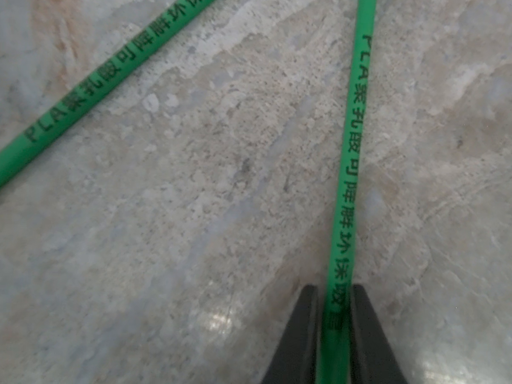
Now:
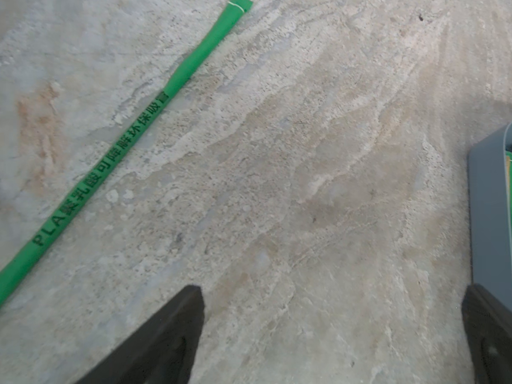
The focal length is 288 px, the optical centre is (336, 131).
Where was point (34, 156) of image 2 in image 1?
[52, 48]
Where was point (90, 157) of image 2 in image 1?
[117, 47]
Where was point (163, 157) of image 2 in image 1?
[214, 44]
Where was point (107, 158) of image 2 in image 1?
[132, 45]
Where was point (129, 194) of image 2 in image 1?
[172, 101]
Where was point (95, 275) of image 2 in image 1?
[141, 213]
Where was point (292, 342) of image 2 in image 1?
[429, 338]
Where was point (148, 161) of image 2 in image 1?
[193, 50]
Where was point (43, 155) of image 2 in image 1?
[62, 46]
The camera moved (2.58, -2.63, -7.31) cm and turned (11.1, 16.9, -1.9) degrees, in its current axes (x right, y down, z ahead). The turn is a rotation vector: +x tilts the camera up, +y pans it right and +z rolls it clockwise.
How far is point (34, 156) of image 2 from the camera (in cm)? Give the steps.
In image 1: (52, 48)
Lens distortion: small
Corrected for the turn = (52, 48) rotated by (-11.1, -16.9, 1.9) degrees = (-163, 67)
Shift in x = -163 - 34 = -197 px
Pixels from centre = -163 - 336 = -499 px
Depth = (focal length · move right - pixels from centre · move ahead) / shift = (288 · 2.58 - (-499) · (-7.31)) / (-197) = (743.04 - 3647.69) / (-197) = -2904.65 / (-197) = 14.7 cm
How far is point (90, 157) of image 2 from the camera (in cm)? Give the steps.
In image 1: (117, 47)
Lens distortion: small
Corrected for the turn = (117, 47) rotated by (-11.1, -16.9, 1.9) degrees = (-41, 76)
Shift in x = -41 - 90 = -131 px
Pixels from centre = -41 - 336 = -377 px
Depth = (focal length · move right - pixels from centre · move ahead) / shift = (288 · 2.58 - (-377) · (-7.31)) / (-131) = (743.04 - 2755.87) / (-131) = -2012.83 / (-131) = 15.4 cm
